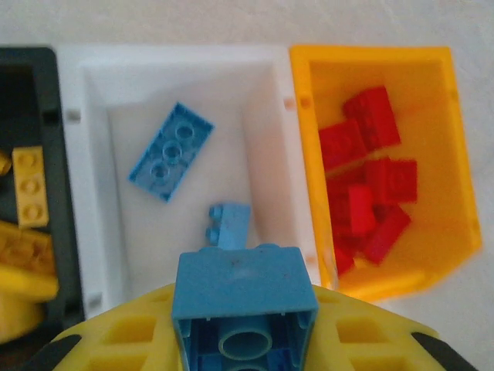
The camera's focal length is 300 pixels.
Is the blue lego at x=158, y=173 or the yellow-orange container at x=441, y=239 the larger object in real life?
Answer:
yellow-orange container
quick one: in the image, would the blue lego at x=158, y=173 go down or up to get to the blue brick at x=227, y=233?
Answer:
down
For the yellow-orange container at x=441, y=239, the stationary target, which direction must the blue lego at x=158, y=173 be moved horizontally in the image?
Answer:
right
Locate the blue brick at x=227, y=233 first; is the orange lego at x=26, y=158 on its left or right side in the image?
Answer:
left
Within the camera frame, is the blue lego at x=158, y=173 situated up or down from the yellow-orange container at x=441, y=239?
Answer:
up
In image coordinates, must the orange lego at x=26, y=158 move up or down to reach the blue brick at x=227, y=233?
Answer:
down
